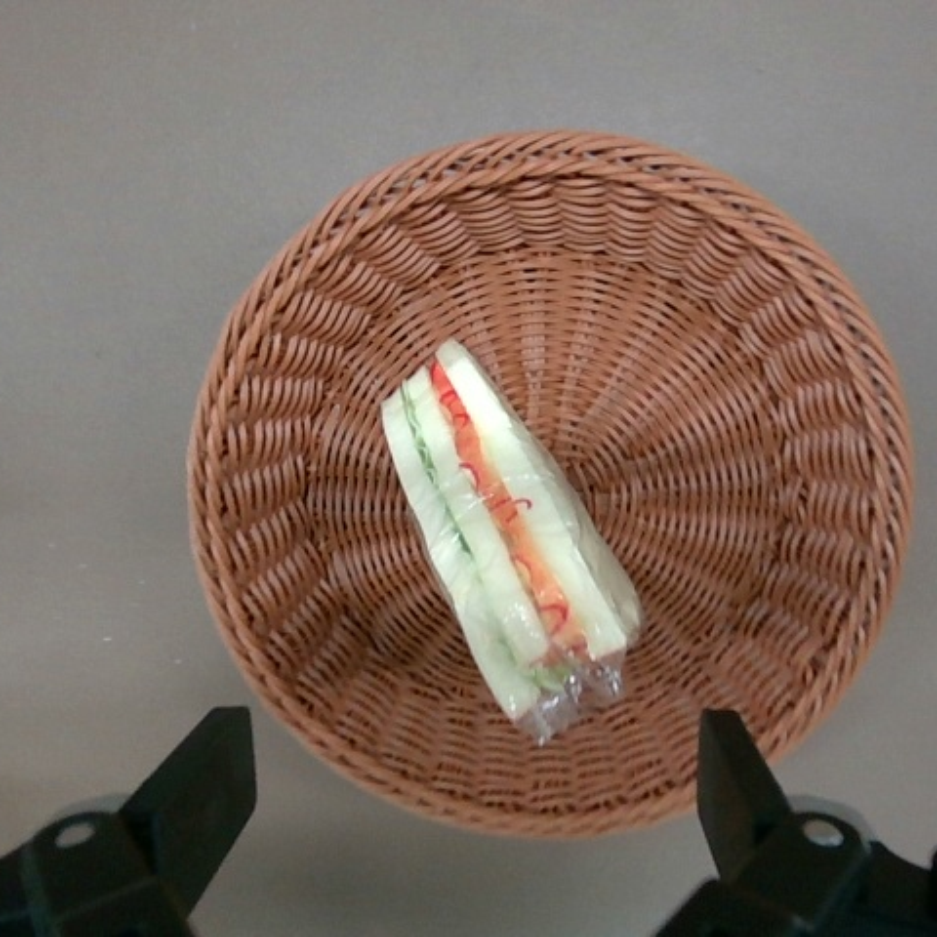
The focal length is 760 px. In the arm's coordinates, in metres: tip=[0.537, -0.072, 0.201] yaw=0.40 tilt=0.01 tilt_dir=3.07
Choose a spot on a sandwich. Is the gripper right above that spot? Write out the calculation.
Sandwich: at (508, 531)
Where the gripper would land: (501, 597)
Gap right in the picture ~ 0.001 m
Gap up in the picture ~ 0.018 m
Picture right, in the arm's axes = (cos(yaw), sin(yaw)) = (cos(0.40), sin(0.40)) = (0.921, 0.389)
Picture up, in the arm's axes = (-sin(yaw), cos(yaw)) = (-0.389, 0.921)
Move = gap right * picture right + gap up * picture up = 0.001 * (0.921, 0.389) + 0.018 * (-0.389, 0.921) = (-0.006, 0.017) m
New position = tip + move = (0.537, -0.072) + (-0.006, 0.017) = (0.531, -0.055) m
Distance to move = sqrt((-0.006)**2 + 0.017**2) = 0.018 m
Lined up (within 0.02 m)? 0.018 < 0.02, so yes
